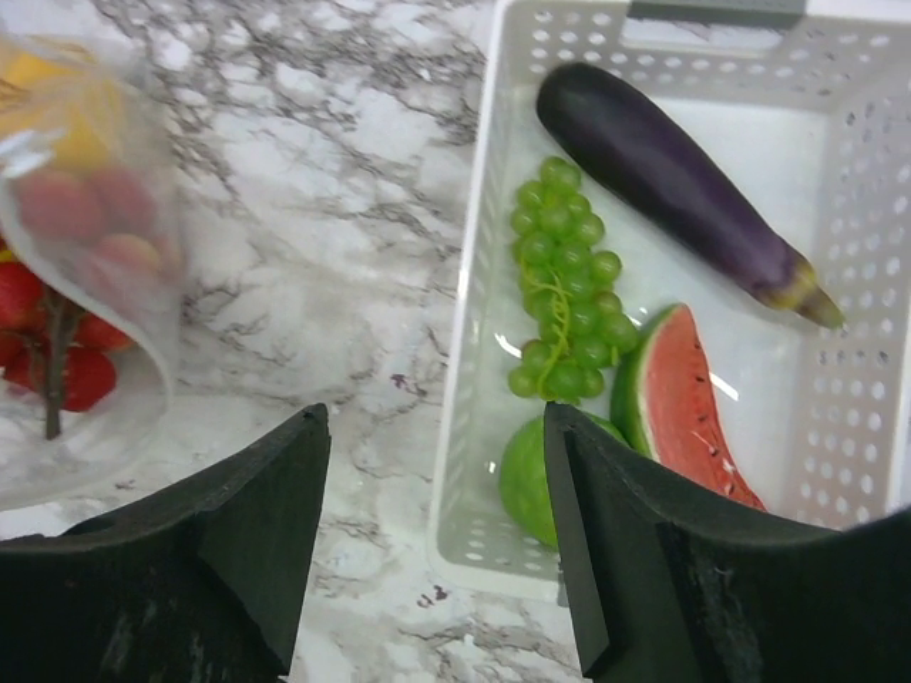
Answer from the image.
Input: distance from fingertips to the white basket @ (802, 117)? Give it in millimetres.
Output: 320mm
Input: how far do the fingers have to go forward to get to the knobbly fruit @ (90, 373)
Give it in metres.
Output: 0.112m
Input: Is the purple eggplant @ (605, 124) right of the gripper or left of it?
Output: Right
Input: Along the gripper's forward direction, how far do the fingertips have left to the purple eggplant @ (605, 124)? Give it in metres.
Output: 0.200m
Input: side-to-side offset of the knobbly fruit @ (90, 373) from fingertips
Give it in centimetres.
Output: Left: 20.5cm
